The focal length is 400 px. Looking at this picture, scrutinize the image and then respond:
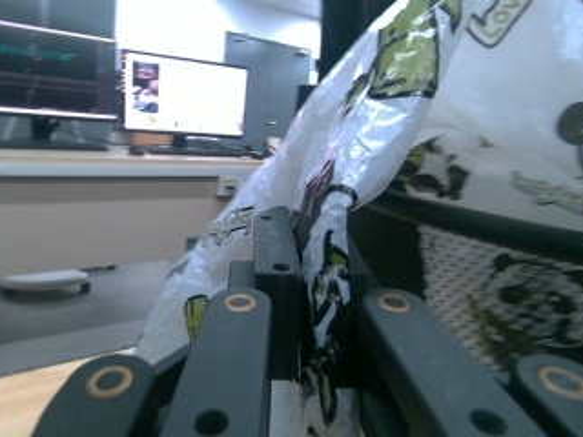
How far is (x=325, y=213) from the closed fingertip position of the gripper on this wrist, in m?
0.030

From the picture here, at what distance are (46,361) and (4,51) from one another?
116.2cm

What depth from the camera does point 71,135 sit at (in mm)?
1694

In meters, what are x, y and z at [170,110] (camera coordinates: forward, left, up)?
(1.753, 0.554, 0.496)

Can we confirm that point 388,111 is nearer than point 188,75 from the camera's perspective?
Yes

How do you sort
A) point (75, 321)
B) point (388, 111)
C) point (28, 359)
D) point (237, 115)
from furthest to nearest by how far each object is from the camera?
point (237, 115)
point (75, 321)
point (28, 359)
point (388, 111)

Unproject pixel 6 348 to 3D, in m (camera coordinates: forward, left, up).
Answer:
(1.345, 1.046, -0.479)

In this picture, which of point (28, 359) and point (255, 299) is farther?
point (28, 359)

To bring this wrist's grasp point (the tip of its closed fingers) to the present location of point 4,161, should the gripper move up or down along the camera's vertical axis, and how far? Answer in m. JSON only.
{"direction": "up", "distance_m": 0.187}

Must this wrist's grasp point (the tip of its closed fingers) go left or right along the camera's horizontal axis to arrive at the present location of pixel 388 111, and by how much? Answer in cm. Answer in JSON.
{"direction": "right", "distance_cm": 2.3}

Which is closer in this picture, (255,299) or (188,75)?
(255,299)

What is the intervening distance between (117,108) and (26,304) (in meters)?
0.962

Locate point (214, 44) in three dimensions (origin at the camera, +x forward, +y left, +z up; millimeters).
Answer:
(3953, 793, 1777)

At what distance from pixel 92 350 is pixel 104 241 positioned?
41.7 centimetres

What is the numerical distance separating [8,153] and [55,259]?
0.392 m

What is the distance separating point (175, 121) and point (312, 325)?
184.6 cm

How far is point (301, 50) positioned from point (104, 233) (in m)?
3.833

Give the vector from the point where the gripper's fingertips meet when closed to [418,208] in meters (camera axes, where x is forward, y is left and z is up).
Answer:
(0.022, -0.042, 0.010)

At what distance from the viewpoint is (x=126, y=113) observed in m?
1.659

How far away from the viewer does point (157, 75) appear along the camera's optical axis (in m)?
1.683

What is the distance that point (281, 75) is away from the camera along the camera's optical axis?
14.904 ft

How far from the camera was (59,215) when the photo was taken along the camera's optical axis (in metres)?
1.291

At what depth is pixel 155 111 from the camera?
1.722m

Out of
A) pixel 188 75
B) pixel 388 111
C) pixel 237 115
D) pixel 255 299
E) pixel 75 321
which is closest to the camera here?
pixel 255 299

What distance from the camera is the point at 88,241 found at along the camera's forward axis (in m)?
1.372

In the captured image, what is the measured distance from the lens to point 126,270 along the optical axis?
2.147m

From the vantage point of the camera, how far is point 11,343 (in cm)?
138.0
